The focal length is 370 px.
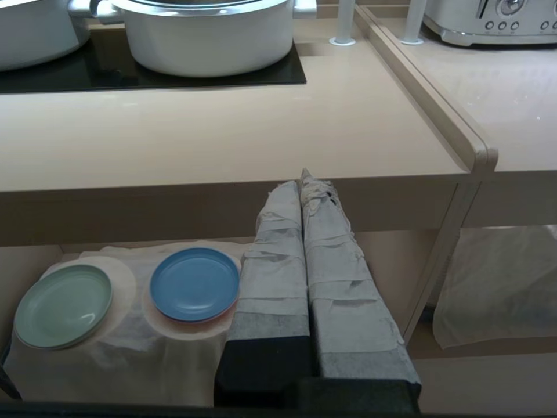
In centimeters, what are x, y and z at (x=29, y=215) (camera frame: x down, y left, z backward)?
(0.8, 29.6, -43.5)

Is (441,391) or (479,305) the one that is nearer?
(479,305)

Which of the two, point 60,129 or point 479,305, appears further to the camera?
point 479,305

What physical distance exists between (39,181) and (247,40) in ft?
1.241

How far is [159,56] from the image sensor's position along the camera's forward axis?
619 mm

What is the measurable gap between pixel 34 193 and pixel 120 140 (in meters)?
0.127

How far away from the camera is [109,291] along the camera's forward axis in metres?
0.773

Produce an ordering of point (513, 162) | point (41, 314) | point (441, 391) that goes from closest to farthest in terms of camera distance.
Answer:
1. point (513, 162)
2. point (41, 314)
3. point (441, 391)

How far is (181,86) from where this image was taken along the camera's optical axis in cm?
62.4

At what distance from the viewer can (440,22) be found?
2.543 ft

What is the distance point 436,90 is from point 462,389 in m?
0.702

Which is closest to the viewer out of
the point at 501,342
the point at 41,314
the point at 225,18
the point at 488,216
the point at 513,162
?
the point at 513,162

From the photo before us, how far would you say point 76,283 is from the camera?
2.611 ft

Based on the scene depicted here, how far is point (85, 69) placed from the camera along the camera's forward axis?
0.679 m

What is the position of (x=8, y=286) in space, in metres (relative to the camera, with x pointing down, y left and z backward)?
(0.161, 0.562, -0.757)

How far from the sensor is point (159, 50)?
61.0cm

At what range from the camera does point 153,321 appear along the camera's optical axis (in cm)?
74.0

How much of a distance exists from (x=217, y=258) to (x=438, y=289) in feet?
1.548

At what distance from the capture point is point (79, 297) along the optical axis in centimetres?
77.4

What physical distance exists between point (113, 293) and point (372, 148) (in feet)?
1.973

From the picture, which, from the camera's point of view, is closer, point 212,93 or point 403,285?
point 212,93

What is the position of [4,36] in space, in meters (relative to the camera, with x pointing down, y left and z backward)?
(-0.294, 0.467, -0.621)

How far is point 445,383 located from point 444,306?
0.205 meters
